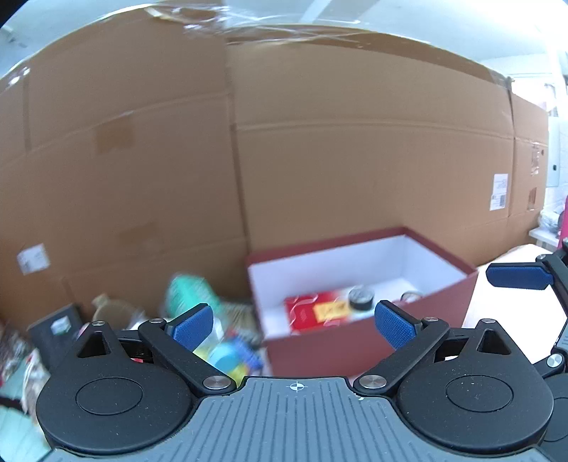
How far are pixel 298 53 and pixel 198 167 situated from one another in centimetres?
22.6

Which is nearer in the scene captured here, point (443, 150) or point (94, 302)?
point (94, 302)

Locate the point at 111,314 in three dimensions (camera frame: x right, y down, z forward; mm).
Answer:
(-292, 116, 341)

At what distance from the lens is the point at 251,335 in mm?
355

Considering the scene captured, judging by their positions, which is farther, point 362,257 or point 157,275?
point 362,257

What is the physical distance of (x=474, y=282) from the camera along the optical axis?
0.306 metres

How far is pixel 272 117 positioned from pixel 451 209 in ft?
1.331

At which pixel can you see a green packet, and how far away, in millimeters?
[185, 291], 327 millimeters

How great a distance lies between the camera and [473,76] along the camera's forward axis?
404 mm

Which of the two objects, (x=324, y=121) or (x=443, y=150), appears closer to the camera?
(x=324, y=121)

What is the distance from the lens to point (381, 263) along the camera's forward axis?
475 millimetres

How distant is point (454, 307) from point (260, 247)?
30.4cm

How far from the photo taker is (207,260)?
39.9 centimetres

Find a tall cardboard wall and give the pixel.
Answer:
[320,142]

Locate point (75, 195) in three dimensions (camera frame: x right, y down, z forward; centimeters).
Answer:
(-33.1, -7.0, 29.7)

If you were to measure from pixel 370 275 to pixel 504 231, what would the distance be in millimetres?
475

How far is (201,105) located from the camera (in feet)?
1.041

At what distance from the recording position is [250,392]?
0.180 feet

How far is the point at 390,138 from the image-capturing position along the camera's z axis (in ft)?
1.332
